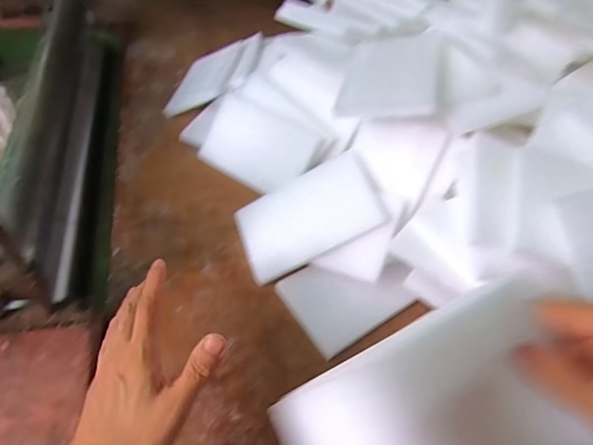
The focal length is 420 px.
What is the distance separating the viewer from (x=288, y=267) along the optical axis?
20.69 inches

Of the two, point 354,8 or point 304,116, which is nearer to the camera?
point 304,116

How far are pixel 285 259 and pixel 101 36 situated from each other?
66.3cm

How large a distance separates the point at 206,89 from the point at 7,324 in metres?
0.460

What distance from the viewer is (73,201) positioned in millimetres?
600

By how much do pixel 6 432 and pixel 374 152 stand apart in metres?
0.478

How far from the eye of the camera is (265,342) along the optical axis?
1.581ft

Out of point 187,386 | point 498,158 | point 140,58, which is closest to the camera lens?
point 187,386

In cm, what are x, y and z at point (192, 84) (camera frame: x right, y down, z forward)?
(-18.4, -24.3, 73.7)

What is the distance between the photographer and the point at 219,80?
72.1 centimetres

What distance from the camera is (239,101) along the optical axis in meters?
0.663

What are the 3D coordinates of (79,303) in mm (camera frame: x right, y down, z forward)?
(-238, 89, 456)

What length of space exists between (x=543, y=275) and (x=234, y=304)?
0.329 meters

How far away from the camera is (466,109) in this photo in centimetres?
48.6

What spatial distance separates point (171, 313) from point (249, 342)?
9.8 cm

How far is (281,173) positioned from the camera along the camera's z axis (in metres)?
0.611

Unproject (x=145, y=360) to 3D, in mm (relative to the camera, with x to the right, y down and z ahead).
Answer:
(-114, 104, 313)

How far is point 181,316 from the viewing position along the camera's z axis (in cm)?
48.8

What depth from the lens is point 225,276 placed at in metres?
0.532

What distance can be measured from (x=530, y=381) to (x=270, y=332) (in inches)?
11.65

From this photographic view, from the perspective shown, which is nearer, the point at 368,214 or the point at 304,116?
the point at 368,214

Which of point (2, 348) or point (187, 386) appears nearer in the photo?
point (187, 386)

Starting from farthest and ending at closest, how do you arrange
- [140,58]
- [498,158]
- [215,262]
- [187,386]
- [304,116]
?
[140,58], [304,116], [215,262], [498,158], [187,386]
